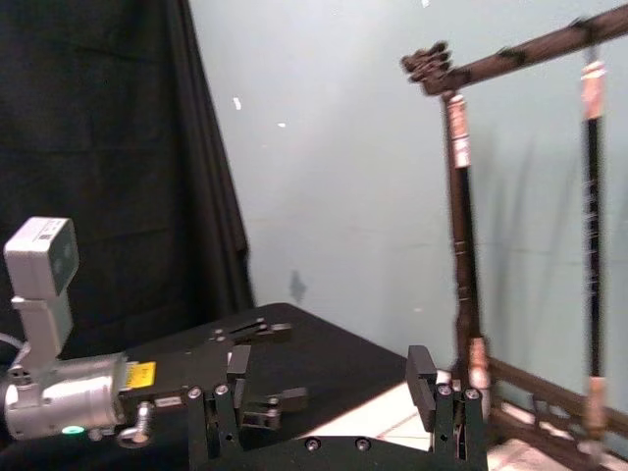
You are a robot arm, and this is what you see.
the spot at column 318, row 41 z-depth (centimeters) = 58.9
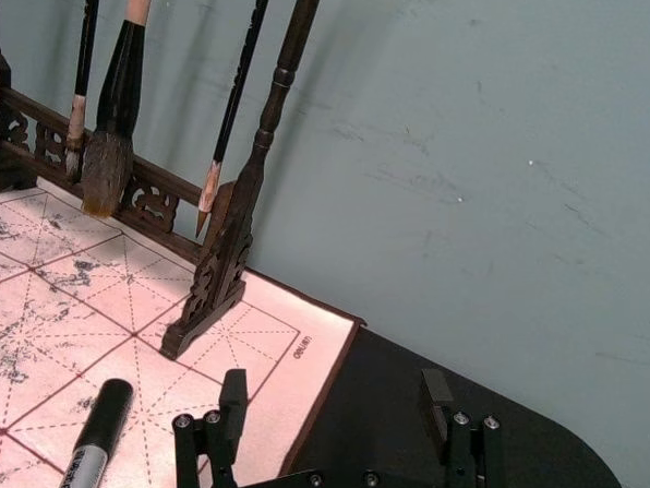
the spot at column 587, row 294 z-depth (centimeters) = 37.6
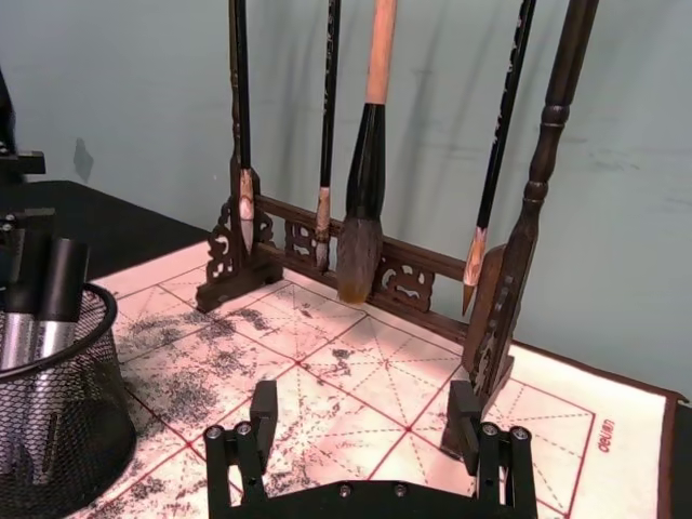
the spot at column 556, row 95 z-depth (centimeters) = 21.3
